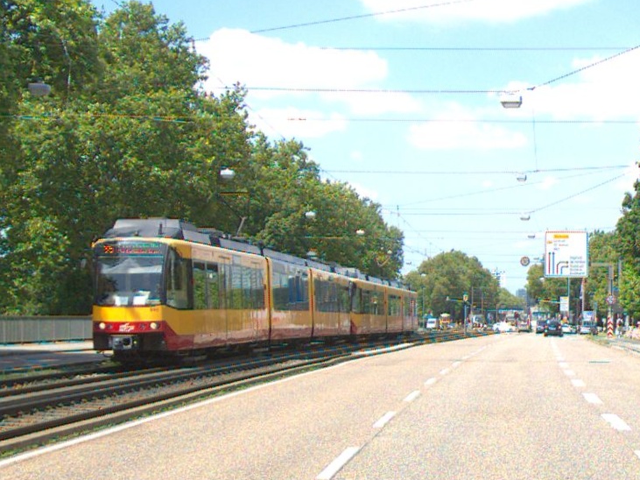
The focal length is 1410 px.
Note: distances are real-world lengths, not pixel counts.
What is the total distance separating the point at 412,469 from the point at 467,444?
2582mm

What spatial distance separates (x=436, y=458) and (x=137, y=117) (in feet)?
205

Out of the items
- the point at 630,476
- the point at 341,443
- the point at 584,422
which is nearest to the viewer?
the point at 630,476

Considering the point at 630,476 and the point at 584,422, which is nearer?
the point at 630,476

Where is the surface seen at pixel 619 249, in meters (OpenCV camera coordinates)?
(16.73, 0.42, 78.08)

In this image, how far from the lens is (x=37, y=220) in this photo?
74.4 meters

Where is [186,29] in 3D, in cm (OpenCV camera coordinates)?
(-701, -1075, 7856)

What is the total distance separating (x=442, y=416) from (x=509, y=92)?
2436cm

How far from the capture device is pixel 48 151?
71600mm

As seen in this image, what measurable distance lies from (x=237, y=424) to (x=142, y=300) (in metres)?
20.6

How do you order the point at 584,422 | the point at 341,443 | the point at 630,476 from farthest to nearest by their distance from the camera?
1. the point at 584,422
2. the point at 341,443
3. the point at 630,476

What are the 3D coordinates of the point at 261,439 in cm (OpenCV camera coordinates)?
(-67, 221, 1671)

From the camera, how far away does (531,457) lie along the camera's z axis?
14.6 meters

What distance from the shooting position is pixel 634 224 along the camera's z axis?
75742mm

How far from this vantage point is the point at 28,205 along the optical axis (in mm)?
75239

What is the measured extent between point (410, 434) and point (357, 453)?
2427 millimetres

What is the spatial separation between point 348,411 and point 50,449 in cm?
710

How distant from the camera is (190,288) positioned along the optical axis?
132 ft

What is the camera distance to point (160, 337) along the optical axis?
39.7m

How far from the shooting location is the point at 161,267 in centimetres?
3952

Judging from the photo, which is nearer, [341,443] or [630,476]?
[630,476]

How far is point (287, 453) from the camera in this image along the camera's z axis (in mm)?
15136
